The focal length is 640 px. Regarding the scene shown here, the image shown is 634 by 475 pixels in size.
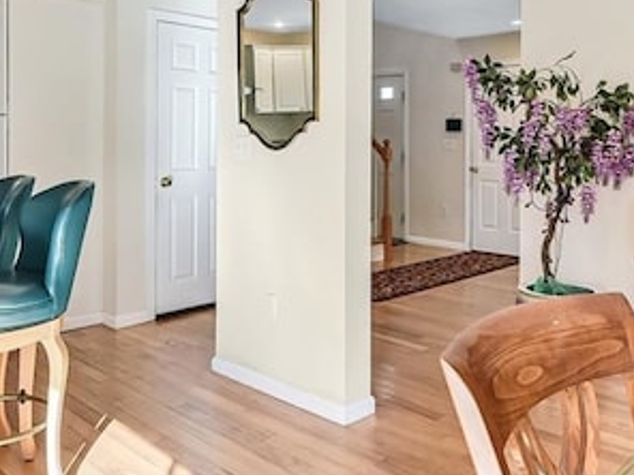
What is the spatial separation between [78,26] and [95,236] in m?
1.38

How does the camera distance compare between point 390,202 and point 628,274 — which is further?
point 390,202

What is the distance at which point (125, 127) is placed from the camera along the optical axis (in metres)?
4.18

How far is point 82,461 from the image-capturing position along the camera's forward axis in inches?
98.6

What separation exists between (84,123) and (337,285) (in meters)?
2.38

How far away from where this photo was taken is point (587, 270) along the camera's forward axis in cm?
369

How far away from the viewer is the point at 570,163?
337 cm

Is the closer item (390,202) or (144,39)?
(144,39)

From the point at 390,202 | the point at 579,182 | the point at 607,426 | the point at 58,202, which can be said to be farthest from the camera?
the point at 390,202

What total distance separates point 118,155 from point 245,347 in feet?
5.61

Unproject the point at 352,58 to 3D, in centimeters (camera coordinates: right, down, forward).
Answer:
(16, -78, 268)

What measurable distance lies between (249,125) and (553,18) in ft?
6.46

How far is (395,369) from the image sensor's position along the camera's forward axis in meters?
3.46

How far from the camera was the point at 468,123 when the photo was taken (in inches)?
261

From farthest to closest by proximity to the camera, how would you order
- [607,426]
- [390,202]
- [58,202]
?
[390,202], [607,426], [58,202]

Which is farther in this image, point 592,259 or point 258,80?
point 592,259

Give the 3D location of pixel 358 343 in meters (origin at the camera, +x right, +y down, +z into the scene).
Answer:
(0.19, 0.45, 2.86)

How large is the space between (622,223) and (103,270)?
3241 millimetres

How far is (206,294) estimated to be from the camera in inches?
186

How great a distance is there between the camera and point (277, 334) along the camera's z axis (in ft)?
10.2

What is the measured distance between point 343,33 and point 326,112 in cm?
35

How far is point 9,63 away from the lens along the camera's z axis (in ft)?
13.0

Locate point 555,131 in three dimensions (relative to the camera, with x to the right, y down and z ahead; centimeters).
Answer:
(132, -59, 341)
